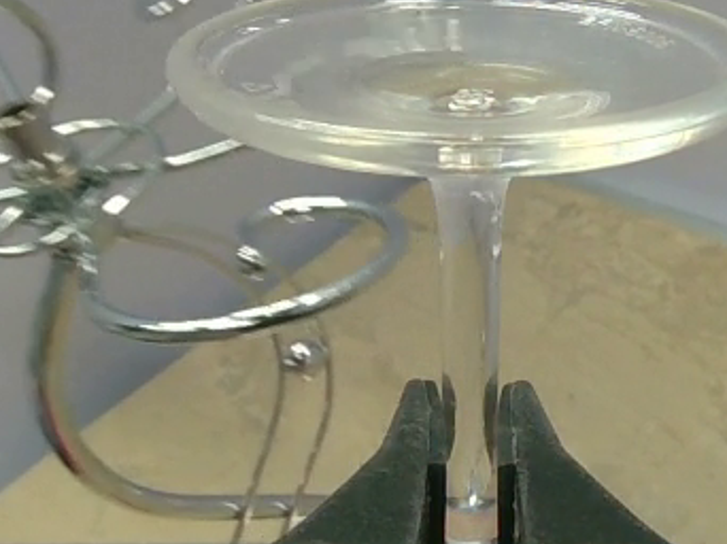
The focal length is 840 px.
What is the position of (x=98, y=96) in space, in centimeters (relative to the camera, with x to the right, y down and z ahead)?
(-18.3, -12.2, 62.0)

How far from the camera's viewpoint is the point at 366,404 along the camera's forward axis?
57.9 cm

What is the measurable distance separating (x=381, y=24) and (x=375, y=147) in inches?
1.77

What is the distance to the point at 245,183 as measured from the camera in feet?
2.337

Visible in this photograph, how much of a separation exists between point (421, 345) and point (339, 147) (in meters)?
0.533

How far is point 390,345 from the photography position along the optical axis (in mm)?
620

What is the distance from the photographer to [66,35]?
59.4cm

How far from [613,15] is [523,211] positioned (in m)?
0.599

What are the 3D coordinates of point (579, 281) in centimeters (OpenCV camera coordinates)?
(16.3, 0.7, 61.6)

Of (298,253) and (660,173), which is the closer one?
(660,173)

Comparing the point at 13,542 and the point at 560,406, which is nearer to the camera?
the point at 560,406

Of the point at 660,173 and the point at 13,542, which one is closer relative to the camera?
the point at 13,542

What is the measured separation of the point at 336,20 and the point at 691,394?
17.85 inches

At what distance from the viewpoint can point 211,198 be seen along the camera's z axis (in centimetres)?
69.8

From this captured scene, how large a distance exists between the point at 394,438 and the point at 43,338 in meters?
0.156

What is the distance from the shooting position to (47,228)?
0.223m

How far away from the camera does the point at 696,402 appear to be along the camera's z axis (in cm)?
50.0

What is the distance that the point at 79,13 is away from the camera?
59.4 centimetres

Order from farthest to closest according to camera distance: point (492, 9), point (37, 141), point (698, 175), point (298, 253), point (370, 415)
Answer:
point (298, 253) → point (698, 175) → point (370, 415) → point (37, 141) → point (492, 9)

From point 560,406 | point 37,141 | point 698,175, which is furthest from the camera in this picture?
point 698,175

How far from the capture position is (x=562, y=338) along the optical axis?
0.575 m

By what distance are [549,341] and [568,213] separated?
0.487ft

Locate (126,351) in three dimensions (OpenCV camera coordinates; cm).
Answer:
(-18.2, 6.3, 67.9)
